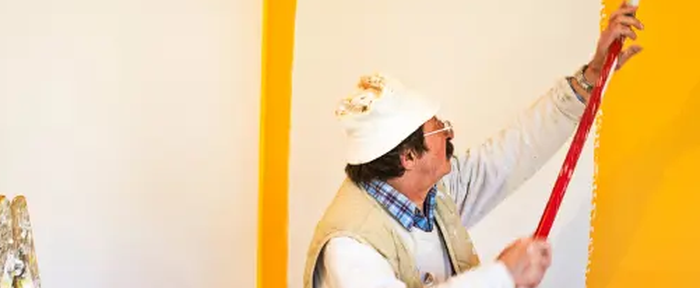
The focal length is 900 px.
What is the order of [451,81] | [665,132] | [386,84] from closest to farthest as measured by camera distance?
[386,84] < [665,132] < [451,81]

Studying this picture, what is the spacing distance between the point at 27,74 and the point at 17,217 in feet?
1.57

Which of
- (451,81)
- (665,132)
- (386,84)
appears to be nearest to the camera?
(386,84)

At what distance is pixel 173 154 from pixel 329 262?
0.94 metres

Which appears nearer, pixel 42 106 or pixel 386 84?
pixel 386 84

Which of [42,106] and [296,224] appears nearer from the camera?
[42,106]

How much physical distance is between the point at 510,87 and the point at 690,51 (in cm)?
43

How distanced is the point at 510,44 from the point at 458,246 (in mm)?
682

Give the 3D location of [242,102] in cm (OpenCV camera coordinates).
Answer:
(-31, -12, 259)

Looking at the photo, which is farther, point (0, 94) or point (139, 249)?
point (139, 249)

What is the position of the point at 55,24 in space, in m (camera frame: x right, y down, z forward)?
(-0.66, -0.27, 1.99)

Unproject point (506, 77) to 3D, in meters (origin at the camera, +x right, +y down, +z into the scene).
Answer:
(0.37, -0.16, 2.19)

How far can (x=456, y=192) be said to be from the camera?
1878mm

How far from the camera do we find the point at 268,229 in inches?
104

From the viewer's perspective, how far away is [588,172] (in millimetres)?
2041

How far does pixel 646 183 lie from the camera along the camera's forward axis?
195cm

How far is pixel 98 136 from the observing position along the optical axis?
6.89 ft

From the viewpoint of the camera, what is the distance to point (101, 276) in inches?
83.2

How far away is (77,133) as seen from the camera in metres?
2.04

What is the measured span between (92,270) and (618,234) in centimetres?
119

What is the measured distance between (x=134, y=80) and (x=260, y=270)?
0.74 m

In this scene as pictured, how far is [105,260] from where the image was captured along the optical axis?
83.7 inches

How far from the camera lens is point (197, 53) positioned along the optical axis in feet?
7.95
